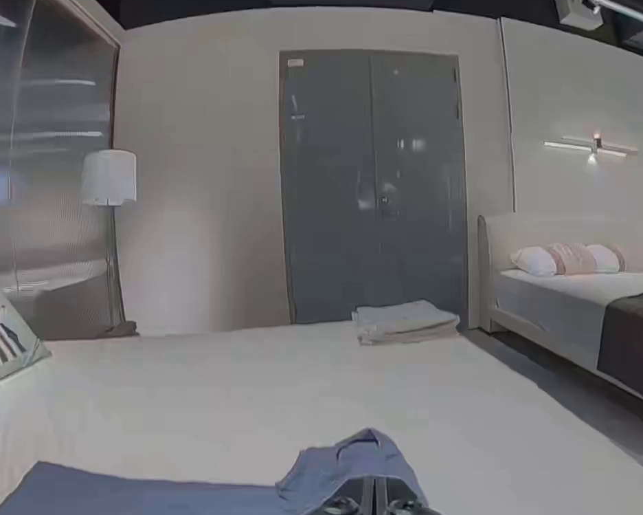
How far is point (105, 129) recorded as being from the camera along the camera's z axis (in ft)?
9.121

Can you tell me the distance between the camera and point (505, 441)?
1.640ft

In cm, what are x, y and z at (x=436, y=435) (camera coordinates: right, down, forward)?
(17.7, 27.9, 54.9)

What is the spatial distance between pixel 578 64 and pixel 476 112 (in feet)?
4.294

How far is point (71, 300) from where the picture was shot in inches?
86.92

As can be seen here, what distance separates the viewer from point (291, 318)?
2.998 metres

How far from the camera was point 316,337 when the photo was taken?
1.210 metres

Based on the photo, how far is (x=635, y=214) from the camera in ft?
9.783

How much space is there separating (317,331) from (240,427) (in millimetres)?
669

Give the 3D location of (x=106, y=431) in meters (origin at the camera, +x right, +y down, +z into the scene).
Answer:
(-0.424, 0.310, 0.630)

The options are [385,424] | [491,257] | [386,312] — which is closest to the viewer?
[385,424]

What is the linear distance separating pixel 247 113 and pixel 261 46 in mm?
591

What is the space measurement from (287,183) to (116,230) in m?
1.424

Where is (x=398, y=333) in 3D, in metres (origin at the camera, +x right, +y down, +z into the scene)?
(0.218, 0.216, 1.077)

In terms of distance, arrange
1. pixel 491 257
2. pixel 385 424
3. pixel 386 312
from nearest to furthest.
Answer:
pixel 385 424 → pixel 386 312 → pixel 491 257

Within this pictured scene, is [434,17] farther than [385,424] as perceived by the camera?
Yes

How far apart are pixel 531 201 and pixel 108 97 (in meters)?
3.609

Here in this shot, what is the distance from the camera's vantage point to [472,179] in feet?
9.756

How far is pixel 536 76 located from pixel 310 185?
88.16 inches

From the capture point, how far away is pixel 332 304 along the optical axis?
3002mm

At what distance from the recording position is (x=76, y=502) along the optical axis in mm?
409

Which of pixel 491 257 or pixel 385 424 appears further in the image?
pixel 491 257

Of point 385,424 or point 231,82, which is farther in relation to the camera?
point 231,82
